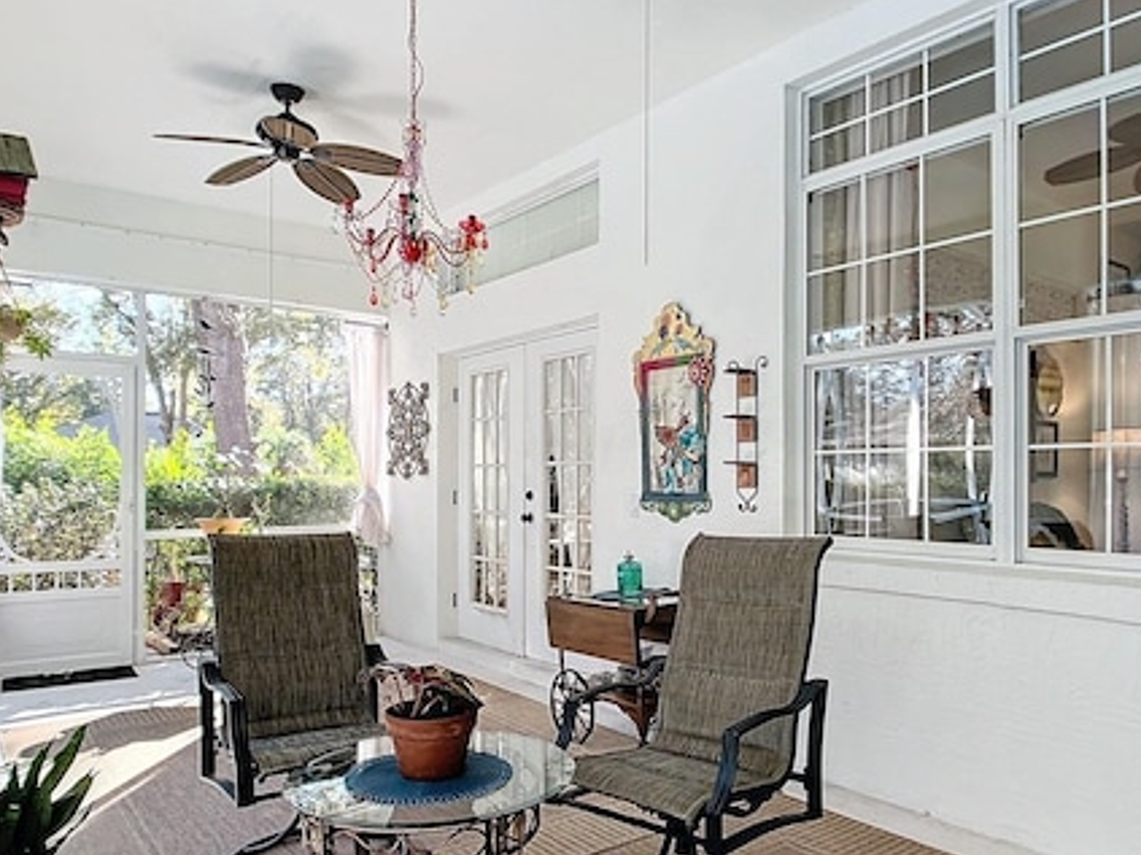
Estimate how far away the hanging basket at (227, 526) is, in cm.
608.4
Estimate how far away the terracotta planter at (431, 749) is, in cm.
219.5
